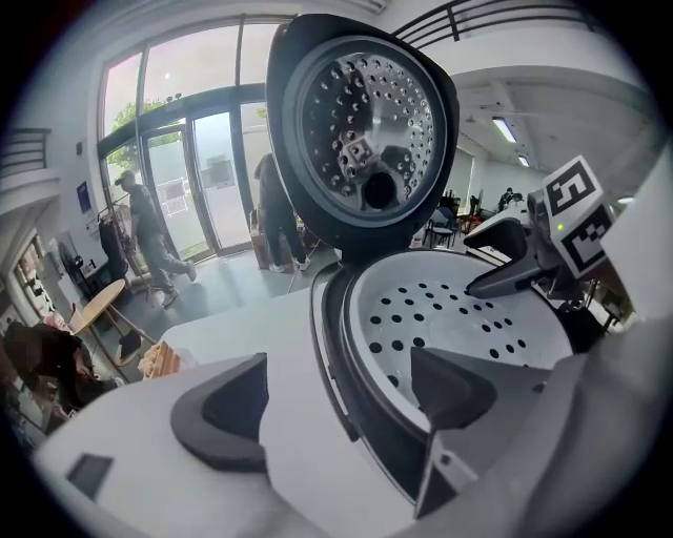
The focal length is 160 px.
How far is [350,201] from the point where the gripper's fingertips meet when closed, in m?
0.119

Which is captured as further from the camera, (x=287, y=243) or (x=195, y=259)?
(x=195, y=259)

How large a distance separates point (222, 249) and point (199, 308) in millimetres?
1304

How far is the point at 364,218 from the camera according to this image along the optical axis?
17.7 centimetres

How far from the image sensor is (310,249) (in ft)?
7.968

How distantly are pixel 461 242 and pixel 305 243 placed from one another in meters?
3.617

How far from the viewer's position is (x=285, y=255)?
1953 mm

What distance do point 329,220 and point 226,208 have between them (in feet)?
9.437

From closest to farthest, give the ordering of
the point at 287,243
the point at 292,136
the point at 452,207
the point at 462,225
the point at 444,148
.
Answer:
the point at 292,136 < the point at 444,148 < the point at 287,243 < the point at 452,207 < the point at 462,225

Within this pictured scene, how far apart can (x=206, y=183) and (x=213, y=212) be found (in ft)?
1.582

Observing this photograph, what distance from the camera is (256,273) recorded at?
6.516ft

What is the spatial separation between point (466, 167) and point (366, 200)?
6.108 metres

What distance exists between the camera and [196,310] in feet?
4.716

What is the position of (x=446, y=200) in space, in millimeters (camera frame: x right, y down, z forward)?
(2623, -1774, 3252)

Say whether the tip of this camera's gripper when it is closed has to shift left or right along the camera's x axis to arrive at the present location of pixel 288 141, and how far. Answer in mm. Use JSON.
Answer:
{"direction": "left", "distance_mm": 46}

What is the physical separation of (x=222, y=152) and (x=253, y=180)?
0.662 m

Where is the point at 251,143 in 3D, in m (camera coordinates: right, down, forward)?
(-1.326, -1.968, 1.834)

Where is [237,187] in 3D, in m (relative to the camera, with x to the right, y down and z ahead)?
(-1.604, -1.341, 2.071)

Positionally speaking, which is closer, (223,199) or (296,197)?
(296,197)

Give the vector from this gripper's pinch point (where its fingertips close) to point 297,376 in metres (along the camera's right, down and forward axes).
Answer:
(-0.079, 0.123, 0.125)

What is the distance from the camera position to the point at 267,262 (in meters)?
2.000

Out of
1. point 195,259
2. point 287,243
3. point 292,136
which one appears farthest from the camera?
point 195,259

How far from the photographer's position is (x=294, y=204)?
132 mm

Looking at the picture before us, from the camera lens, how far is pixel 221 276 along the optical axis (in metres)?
1.957

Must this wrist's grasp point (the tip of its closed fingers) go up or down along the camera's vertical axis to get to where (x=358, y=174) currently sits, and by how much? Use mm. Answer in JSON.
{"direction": "up", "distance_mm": 139}

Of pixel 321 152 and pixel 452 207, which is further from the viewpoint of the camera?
pixel 452 207

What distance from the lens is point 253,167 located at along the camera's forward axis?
203.0 centimetres
